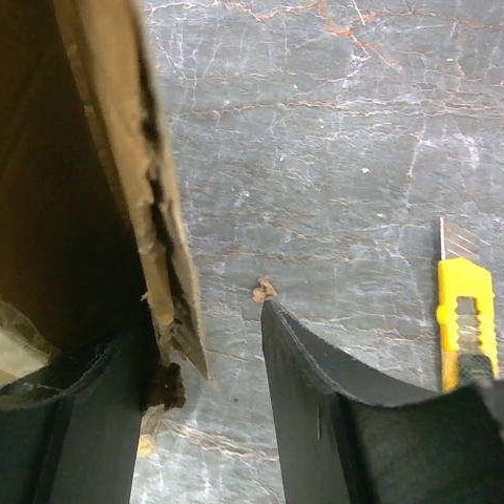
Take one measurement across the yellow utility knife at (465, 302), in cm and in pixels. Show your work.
Real size ≈ 2.4 cm
Opposite edges: (439, 304), (493, 301)
Apparent size = √((493 - 439)² + (304 - 301)²) = 54 px
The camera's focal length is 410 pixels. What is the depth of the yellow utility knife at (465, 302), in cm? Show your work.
Depth = focal length × real size / apparent size = 410 × 2.4 / 54 = 18.2 cm
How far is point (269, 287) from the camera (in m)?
0.204
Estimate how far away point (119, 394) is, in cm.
9.6
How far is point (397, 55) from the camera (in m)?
0.232
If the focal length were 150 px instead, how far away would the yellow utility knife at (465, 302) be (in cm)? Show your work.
Depth = focal length × real size / apparent size = 150 × 2.4 / 54 = 6.7 cm
